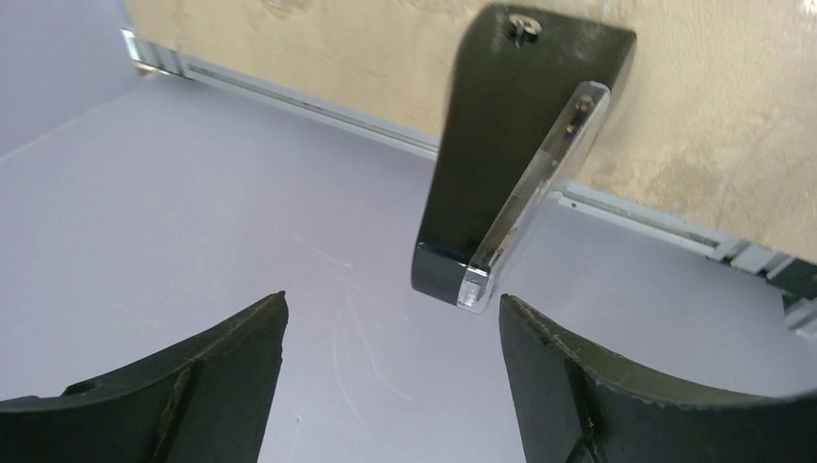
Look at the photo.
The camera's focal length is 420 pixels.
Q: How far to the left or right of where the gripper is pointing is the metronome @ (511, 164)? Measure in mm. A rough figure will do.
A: right: 55
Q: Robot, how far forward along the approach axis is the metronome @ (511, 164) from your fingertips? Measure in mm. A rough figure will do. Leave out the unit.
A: 80
